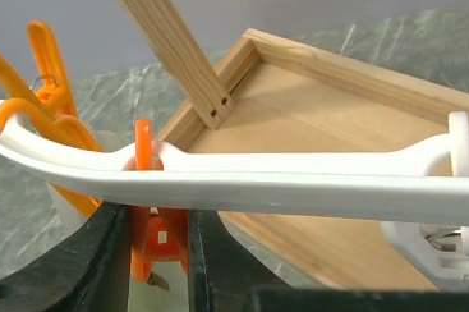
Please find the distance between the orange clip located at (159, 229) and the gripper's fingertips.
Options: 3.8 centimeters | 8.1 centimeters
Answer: 3.8 centimeters
